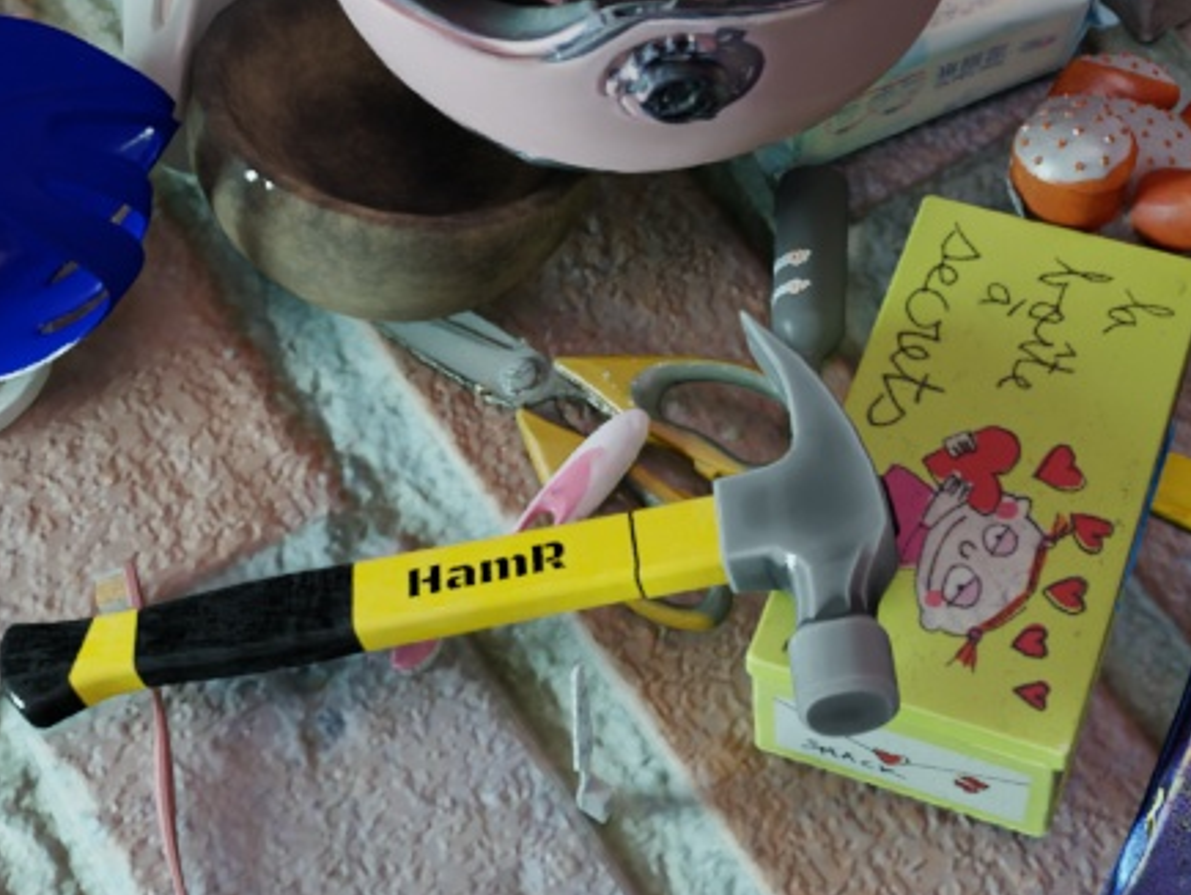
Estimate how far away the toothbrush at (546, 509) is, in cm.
94.8
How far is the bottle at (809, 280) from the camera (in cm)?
102.2
